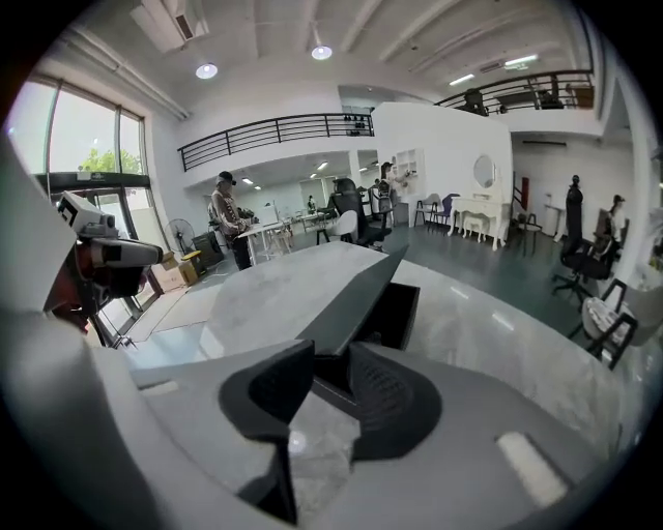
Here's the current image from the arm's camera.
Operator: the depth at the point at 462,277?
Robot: 1561 millimetres.
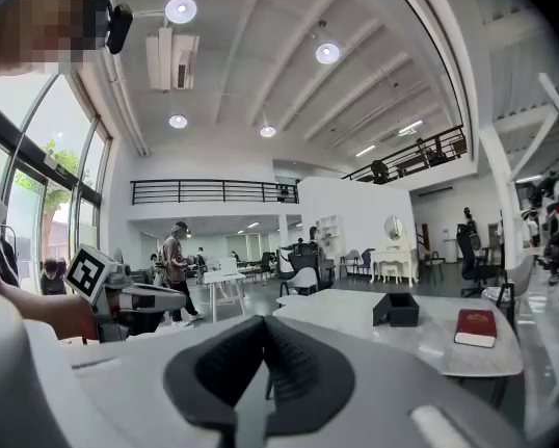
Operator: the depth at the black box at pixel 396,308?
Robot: 561 millimetres.
